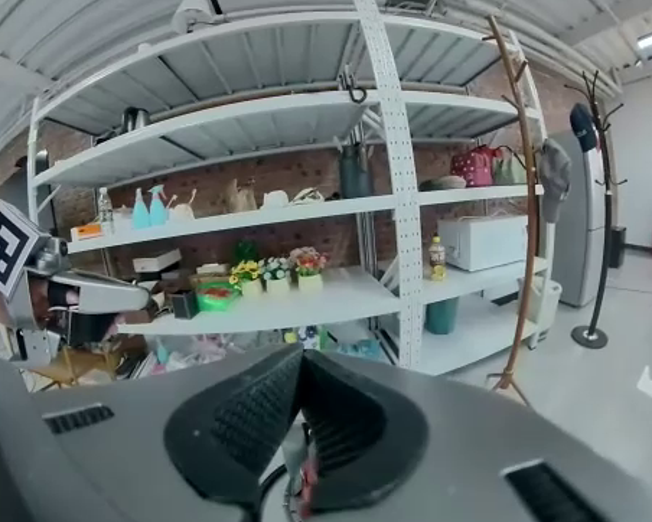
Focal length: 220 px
[request] So how far away from us is the surface at (256,155) in this picture?
[reply] 1.235 m
[request] In three-dimensional space, how far apart are the surface at (316,110) and the surface at (256,155)?
[reply] 0.608 m
[request] Estimate how far the surface at (144,364) lies from the surface at (149,372) in the physical scene.
[reply] 0.061 m
